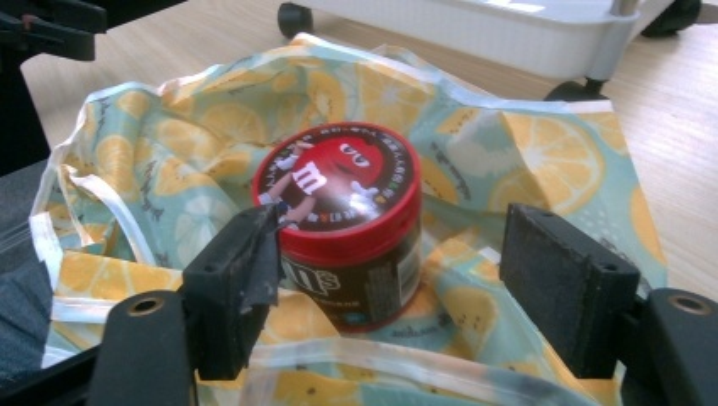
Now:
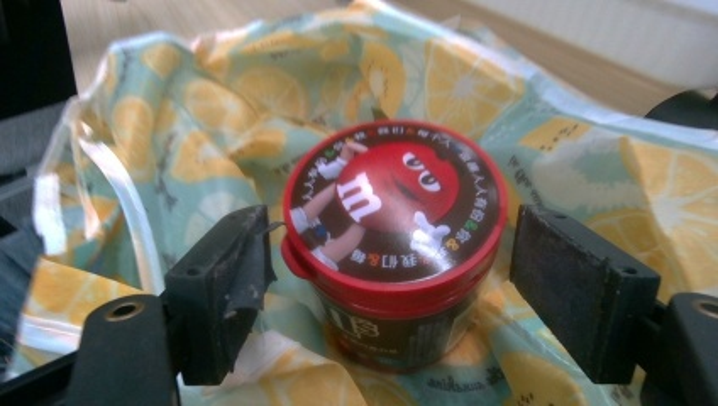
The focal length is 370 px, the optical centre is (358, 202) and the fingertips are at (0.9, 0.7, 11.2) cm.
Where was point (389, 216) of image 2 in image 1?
[333, 187]
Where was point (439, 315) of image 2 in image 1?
[381, 259]
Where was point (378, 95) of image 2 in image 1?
[325, 114]
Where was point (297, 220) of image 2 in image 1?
[264, 201]
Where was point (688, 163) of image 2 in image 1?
[544, 123]
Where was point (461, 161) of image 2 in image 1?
[384, 144]
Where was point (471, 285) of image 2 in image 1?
[401, 231]
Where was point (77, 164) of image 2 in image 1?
[67, 200]
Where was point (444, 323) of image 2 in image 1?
[389, 270]
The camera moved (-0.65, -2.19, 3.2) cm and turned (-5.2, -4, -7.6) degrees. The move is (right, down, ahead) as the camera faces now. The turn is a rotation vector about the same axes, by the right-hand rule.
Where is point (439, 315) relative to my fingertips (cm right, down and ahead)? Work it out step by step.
Same point in image 1: (381, 259)
Lens distortion: small
Without the rotation = (381, 259) rotated by (5.2, 4, 7.6) degrees = (401, 230)
Disparity in y = 230 - 315 = -85 px
Pixels from centre = 230 - 202 = 28 px
Depth = (focal length · move down - pixels from centre · move ahead) / disparity = (370 · (-2.19) - 28 · 3.2) / (-85) = (-810.3 - 89.6) / (-85) = -899.9 / (-85) = 10.6 cm
Right of the camera = (x - centre x) · depth / focal length = (439 - 358) · 10.6 / 370 = 2.3 cm
Down from the camera = (y - centre y) · depth / focal length = (315 - 202) · 10.6 / 370 = 3.2 cm
Offset = (right, down, depth) - fingertips = (2.3, 3.2, 10.6) - (0.9, 0.7, 11.2) = (1.4, 2.5, -0.6) cm
Between the fingers? no
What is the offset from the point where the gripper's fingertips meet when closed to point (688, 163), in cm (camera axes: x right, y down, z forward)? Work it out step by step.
Same point in image 1: (544, 123)
Lens distortion: small
Without the rotation = (544, 123) rotated by (5.2, 4, 7.6) degrees = (594, 112)
Disparity in x = 594 - 688 = -94 px
Pixels from centre = 594 - 358 = 236 px
Depth = (focal length · move right - pixels from centre · move ahead) / disparity = (370 · (-0.65) - 236 · 3.2) / (-94) = (-240.5 - 755.2) / (-94) = -995.7 / (-94) = 10.6 cm
Right of the camera = (x - centre x) · depth / focal length = (688 - 358) · 10.6 / 370 = 9.5 cm
Down from the camera = (y - centre y) · depth / focal length = (163 - 202) · 10.6 / 370 = -1.1 cm
Offset = (right, down, depth) - fingertips = (9.5, -1.1, 10.6) - (0.9, 0.7, 11.2) = (8.6, -1.8, -0.6) cm
Between the fingers? no
